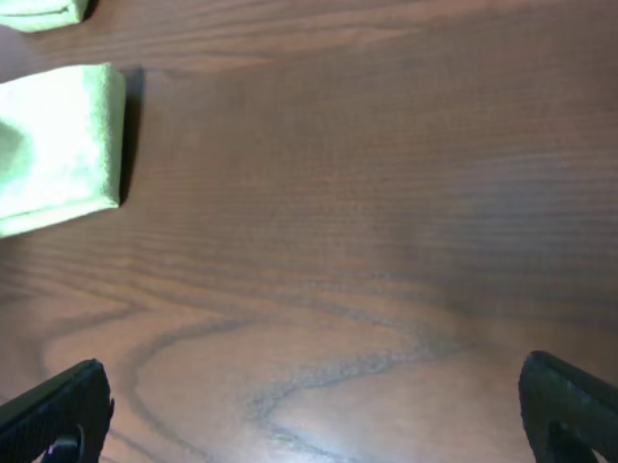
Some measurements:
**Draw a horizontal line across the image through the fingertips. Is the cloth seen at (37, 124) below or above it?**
above

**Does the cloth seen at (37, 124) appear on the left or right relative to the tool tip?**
left

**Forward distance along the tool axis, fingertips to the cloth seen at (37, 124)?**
25.5 cm

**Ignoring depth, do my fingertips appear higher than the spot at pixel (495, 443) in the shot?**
yes

